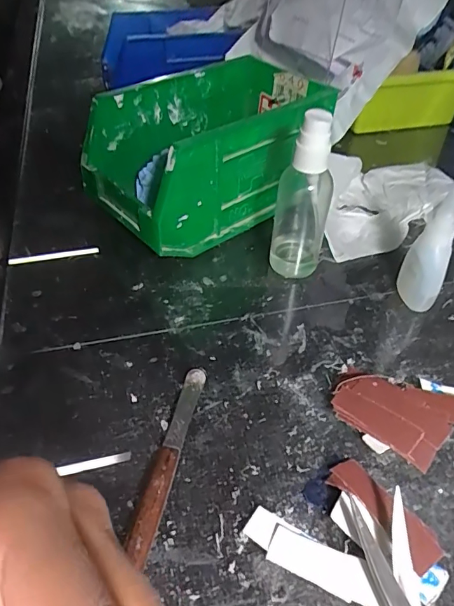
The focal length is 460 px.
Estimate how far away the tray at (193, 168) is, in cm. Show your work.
Endpoints: (89, 111), (334, 111)
True size ≈ 19.1 cm
Size in pixels = 334 - 89 = 245 px
Distance = focal length * true size / size in pixels = 460 * 19.1 / 245 = 35.9 cm
